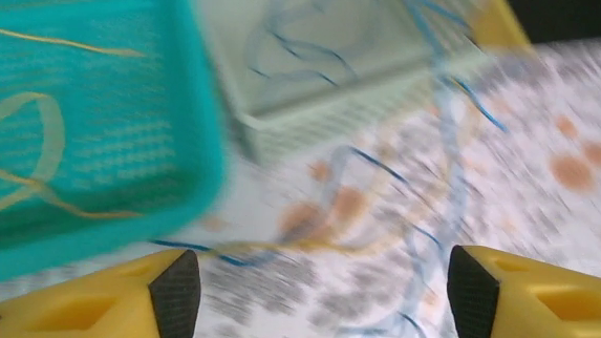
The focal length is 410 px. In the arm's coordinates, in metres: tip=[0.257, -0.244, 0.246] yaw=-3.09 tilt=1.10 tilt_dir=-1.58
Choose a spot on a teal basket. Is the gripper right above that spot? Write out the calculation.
Teal basket: at (117, 131)
Going straight down, the gripper lands: below the image
Offset right in the image ≈ -0.163 m
Offset up in the image ≈ 0.186 m
Image right, in the arm's axes = (cos(yaw), sin(yaw)) = (cos(-3.09), sin(-3.09)) = (-0.999, -0.052)
Image up, in the arm's axes = (-sin(yaw), cos(yaw)) = (0.052, -0.999)
Move = offset right × image right + offset up × image up = -0.163 × (-0.999, -0.052) + 0.186 × (0.052, -0.999) = (0.173, -0.177) m
Target = tip + move = (0.257, -0.244) + (0.173, -0.177) = (0.430, -0.421) m
Distance to move = √(0.173² + (-0.177)²) = 0.248 m
Lined up (within 0.02 m)? 0.248 ≥ 0.02, so no
